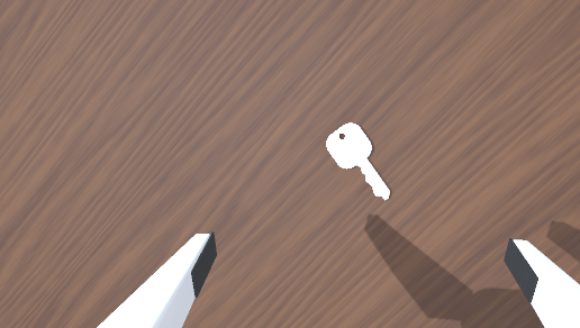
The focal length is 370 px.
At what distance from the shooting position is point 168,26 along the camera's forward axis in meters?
0.26

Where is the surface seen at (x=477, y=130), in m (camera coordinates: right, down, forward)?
(0.109, -0.019, 0.202)

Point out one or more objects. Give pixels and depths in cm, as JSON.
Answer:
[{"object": "key", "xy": [356, 155], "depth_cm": 22.3}]

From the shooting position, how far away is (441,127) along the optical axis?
20.8 centimetres

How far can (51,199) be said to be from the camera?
30.0cm

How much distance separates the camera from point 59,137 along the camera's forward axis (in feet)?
0.96

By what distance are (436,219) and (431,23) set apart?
4.58 inches

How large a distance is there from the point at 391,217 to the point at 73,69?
243mm

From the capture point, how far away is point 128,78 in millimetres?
272

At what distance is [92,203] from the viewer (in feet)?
0.95

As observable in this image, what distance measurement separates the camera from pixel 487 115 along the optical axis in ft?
0.65

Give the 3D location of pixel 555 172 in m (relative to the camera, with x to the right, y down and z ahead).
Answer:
(0.150, 0.005, 0.190)

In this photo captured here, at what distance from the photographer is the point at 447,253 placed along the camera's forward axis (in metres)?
0.21
